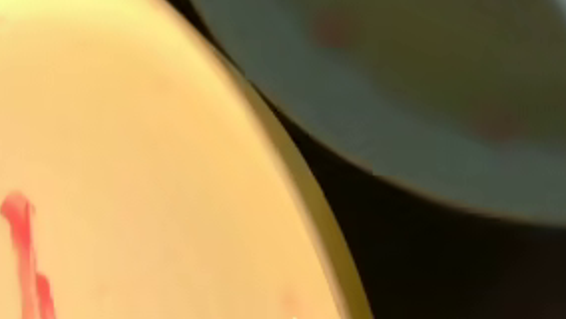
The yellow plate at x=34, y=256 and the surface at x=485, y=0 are 12.0 centimeters apart.
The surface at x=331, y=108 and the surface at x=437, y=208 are 3.3 centimeters apart.
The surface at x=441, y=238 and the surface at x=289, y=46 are 5.7 centimeters apart.
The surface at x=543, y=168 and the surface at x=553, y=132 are 0.8 centimeters apart.
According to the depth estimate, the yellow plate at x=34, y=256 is 16.3 centimeters from the camera.
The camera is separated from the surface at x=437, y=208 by 14.7 centimeters.
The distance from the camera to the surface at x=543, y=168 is 12.9 centimeters.
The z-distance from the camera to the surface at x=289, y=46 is 15.6 centimeters.
